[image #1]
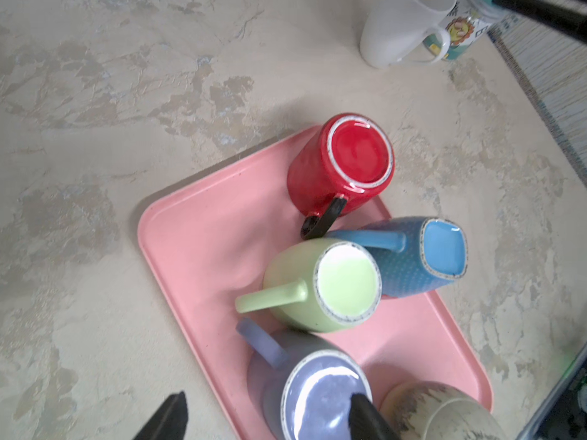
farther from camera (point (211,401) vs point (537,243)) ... point (537,243)
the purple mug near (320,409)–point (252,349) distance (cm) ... 9.5
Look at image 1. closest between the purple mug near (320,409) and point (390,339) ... purple mug near (320,409)
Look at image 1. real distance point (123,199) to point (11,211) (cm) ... 9.5
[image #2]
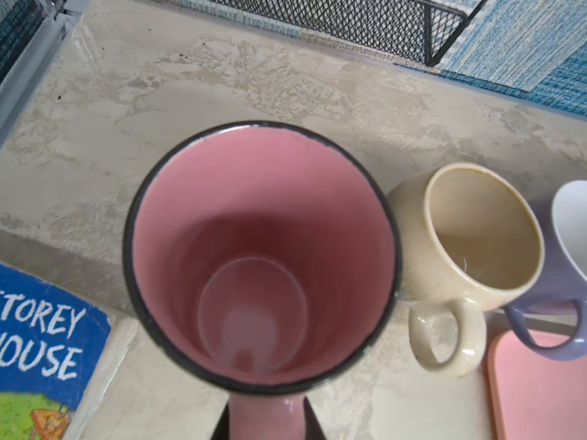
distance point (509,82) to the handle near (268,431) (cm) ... 51.5
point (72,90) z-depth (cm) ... 25.4
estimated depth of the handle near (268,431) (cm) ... 6.7
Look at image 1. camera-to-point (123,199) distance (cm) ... 26.9
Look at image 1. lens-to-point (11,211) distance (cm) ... 23.4
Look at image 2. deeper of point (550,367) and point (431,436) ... point (550,367)
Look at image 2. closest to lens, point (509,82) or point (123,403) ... point (123,403)
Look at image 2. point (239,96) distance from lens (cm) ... 29.7
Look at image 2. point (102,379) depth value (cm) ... 16.7
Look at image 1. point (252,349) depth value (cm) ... 27.7
